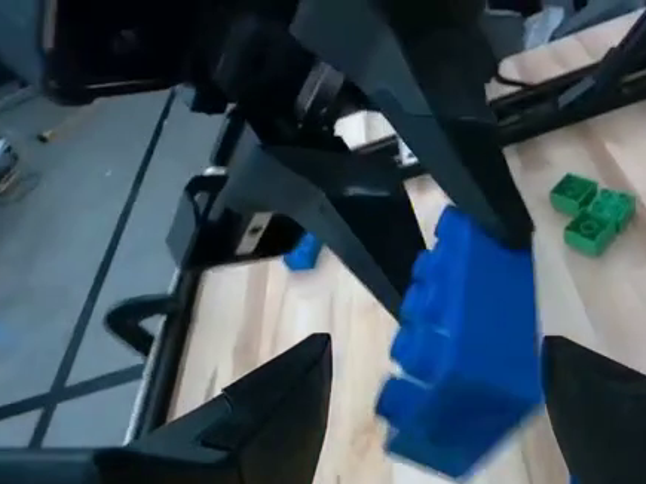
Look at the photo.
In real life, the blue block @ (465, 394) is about 52 mm long.
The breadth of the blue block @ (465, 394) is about 30 mm.
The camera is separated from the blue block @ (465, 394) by 88 mm.
